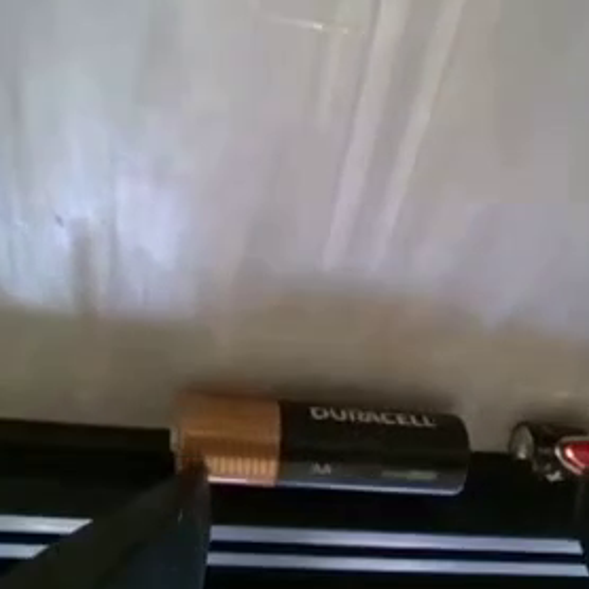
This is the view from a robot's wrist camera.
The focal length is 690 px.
the battery @ [268, 443] - width - 1.3 cm
est. length of the battery @ [268, 443] - 4.9 cm
the battery @ [268, 443] depth (from camera) - 10.8 cm
